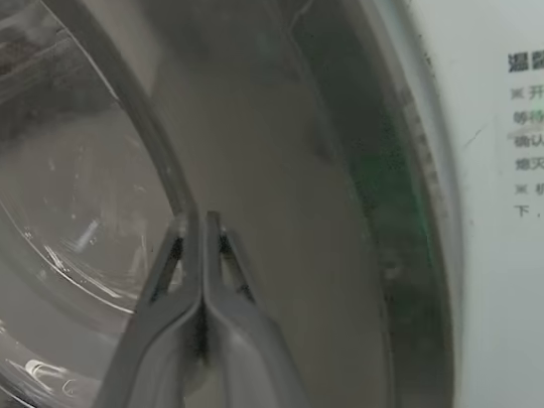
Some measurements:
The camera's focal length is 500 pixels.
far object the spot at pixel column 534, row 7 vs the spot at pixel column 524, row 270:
The spot at pixel column 524, row 270
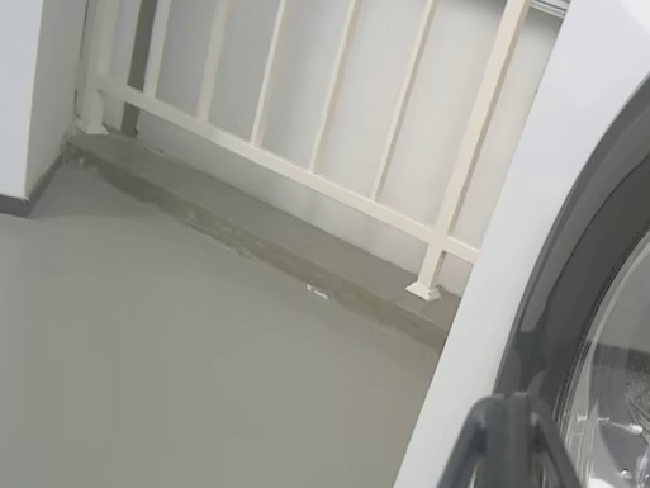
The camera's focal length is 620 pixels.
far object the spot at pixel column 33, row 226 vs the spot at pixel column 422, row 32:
The spot at pixel column 33, row 226
